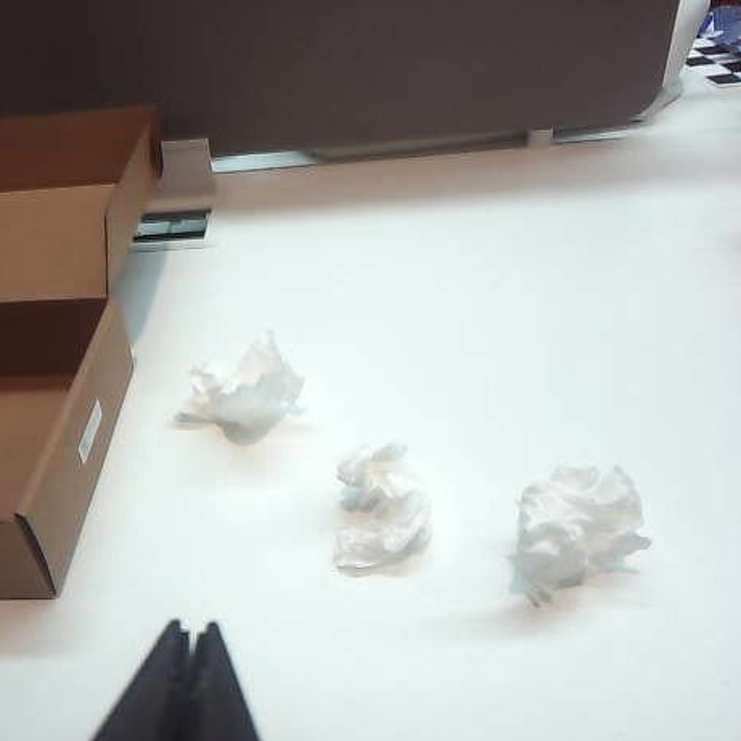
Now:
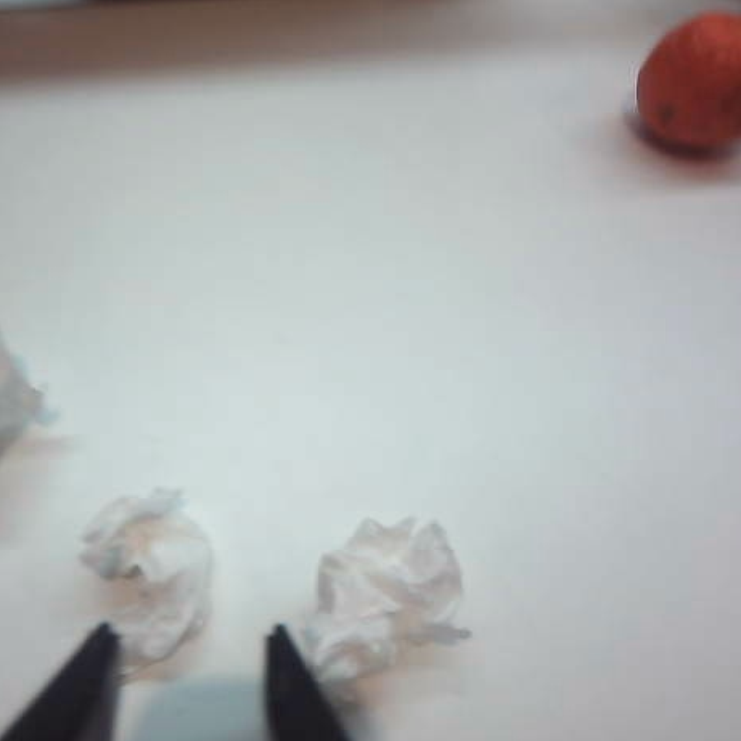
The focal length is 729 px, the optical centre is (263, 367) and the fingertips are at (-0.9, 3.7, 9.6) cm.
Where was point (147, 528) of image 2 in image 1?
[382, 466]
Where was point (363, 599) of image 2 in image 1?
[560, 510]
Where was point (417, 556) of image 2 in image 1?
[603, 489]
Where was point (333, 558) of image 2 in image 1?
[533, 487]
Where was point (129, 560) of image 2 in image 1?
[371, 485]
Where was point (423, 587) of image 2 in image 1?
[610, 507]
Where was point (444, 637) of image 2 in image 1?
[629, 547]
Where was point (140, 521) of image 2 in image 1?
[378, 460]
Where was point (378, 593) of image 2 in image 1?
[572, 508]
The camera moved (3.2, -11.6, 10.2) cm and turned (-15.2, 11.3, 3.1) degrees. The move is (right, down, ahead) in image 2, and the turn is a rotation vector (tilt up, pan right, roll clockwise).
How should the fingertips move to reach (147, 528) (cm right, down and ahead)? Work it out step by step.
In image 1: (382, 466)
Lens distortion: small
Without the rotation = (382, 466) rotated by (15.2, -11.3, -3.1) degrees = (236, 268)
Shift in y = 268 - 528 = -260 px
Pixels from centre = 268 - 367 = -99 px
Depth = (focal length · move down - pixels from centre · move ahead) / shift = (729 · (-11.6) - (-99) · 10.2) / (-260) = (-8456.4 - (-1009.8)) / (-260) = -7446.6 / (-260) = 28.6 cm
Right of the camera = (x - centre x) · depth / focal length = (147 - 263) · 28.6 / 729 = -4.6 cm
Down from the camera = (y - centre y) · depth / focal length = (528 - 367) · 28.6 / 729 = 6.3 cm
From the fingertips = (right, down, depth) - fingertips = (-4.6, 6.3, 28.6) - (-0.9, 3.7, 9.6) = (-3.7, 2.6, 19.0) cm
Would closing now pinch that exact spot? no
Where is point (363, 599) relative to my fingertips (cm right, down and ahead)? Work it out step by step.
In image 1: (560, 510)
Lens distortion: small
Without the rotation = (560, 510) rotated by (15.2, -11.3, -3.1) degrees = (401, 300)
Shift in y = 300 - 599 = -299 px
Pixels from centre = 300 - 367 = -67 px
Depth = (focal length · move down - pixels from centre · move ahead) / shift = (729 · (-11.6) - (-67) · 10.2) / (-299) = (-8456.4 - (-683.4)) / (-299) = -7773 / (-299) = 26.0 cm
Right of the camera = (x - centre x) · depth / focal length = (363 - 263) · 26.0 / 729 = 3.6 cm
Down from the camera = (y - centre y) · depth / focal length = (599 - 367) · 26.0 / 729 = 8.3 cm
From the fingertips = (right, down, depth) - fingertips = (3.6, 8.3, 26.0) - (-0.9, 3.7, 9.6) = (4.5, 4.6, 16.4) cm
Would closing now pinch that exact spot? no
